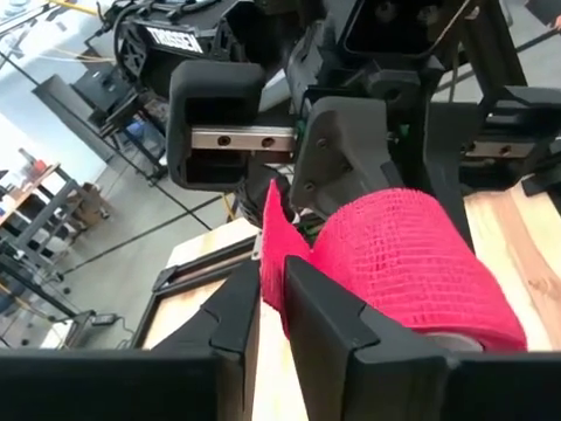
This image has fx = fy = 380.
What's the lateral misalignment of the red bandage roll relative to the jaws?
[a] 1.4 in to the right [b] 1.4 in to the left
[a]
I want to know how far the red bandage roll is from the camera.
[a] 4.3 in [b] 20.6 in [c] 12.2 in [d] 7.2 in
[a]
